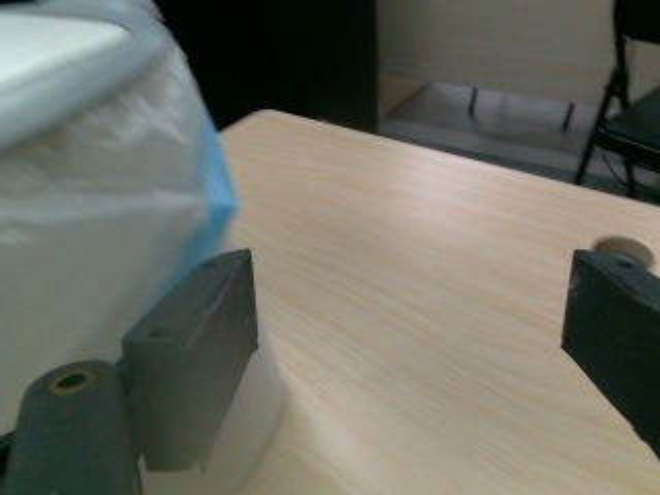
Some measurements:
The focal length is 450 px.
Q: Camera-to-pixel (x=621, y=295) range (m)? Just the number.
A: 0.074
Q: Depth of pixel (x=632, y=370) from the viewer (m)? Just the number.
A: 0.072
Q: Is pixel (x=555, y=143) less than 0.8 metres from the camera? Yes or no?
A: no
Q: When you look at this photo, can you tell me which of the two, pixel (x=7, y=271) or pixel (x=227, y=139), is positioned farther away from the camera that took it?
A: pixel (x=227, y=139)
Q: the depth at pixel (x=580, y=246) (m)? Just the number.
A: 0.388
